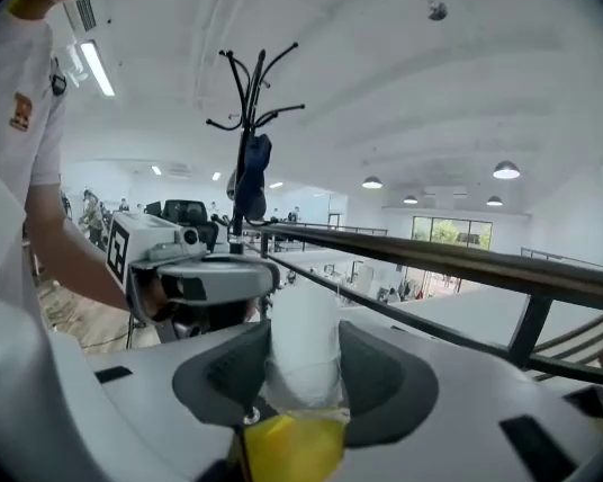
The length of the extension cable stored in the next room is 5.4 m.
Is the point at (181,331) set back farther from the camera than the black coat stand near (250,118)? no
Am I right that the point at (423,179) is closer to the camera than the point at (273,101), or not? no
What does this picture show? It shows a close-up of a gripper around a white cylindrical object, with a person beside it and a bright, open indoor space behind.
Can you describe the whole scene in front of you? Dark gripper fingers are on either side of a white cylindrical object, with something yellow just below it. On the left, a person in a white top has a hand on a grey and white device with a black and white marker. Behind are a black coat stand with something dark hanging on it, a railing, and a large white room with ceiling lights and a window.
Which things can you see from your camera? I can see a white cylindrical object between dark gripper fingers, something yellow below it, a coat stand, a railing, hanging lamps, a window and part of a person.
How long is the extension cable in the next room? The extension cable is 5.4 m long.
